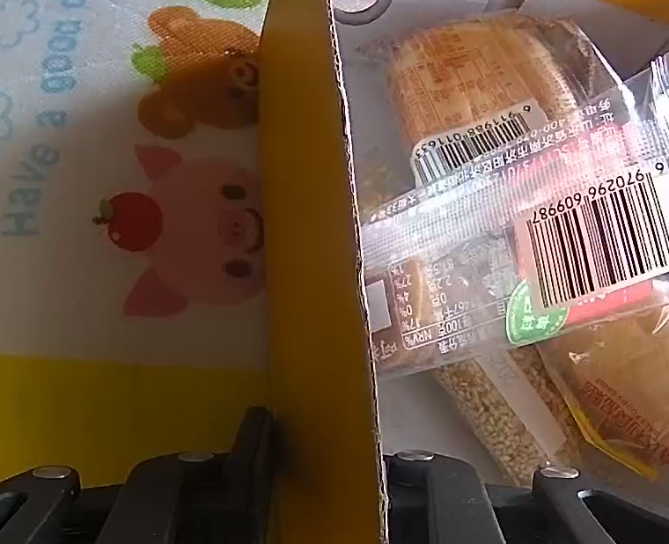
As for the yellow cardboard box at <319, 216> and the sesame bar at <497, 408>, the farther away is the sesame bar.
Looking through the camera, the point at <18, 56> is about 19.3 cm away.
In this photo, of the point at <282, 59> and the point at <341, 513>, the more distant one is the point at <282, 59>.
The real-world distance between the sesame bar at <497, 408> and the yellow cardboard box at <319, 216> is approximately 7.6 cm.
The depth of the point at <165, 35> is 21.4 cm.
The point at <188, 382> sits 16.6 cm from the camera.
